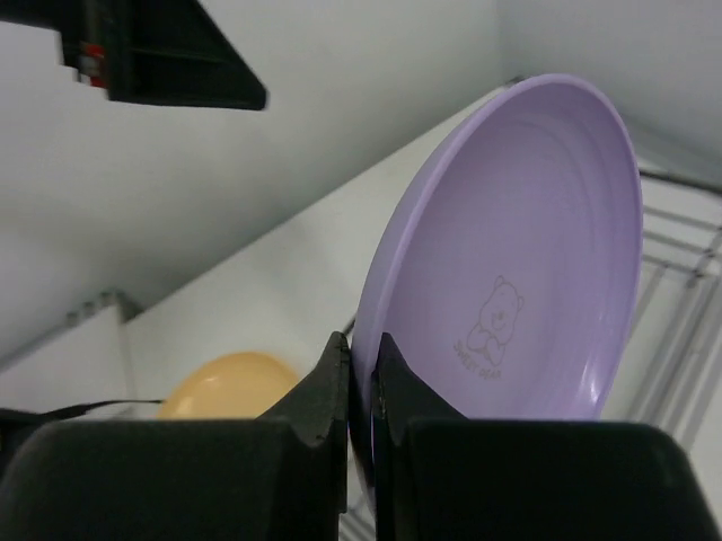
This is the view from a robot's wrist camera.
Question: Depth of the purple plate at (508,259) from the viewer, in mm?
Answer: approximately 170 mm

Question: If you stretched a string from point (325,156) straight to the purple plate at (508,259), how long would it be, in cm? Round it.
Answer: approximately 63 cm

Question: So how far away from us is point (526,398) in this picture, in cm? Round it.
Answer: approximately 19 cm

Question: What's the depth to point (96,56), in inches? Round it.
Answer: approximately 8 in

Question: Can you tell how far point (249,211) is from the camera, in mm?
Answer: approximately 757 mm

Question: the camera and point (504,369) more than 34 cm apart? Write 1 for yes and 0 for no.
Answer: 0

